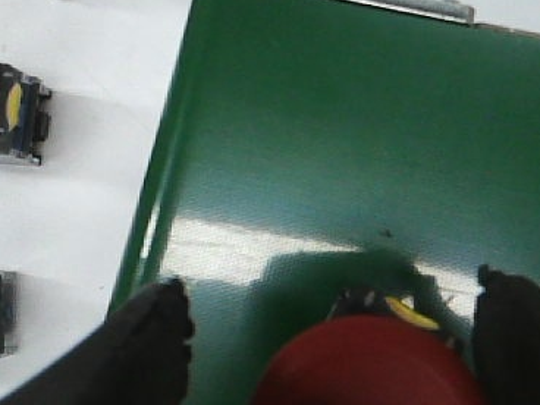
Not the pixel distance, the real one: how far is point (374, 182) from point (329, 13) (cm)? 4.8 cm.
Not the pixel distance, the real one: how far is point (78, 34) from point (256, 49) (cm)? 10.7 cm.
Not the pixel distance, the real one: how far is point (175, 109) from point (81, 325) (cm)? 10.2 cm.
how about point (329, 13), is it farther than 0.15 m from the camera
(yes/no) Yes.
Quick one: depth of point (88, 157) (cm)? 27.0 cm.
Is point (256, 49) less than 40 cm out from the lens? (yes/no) Yes.
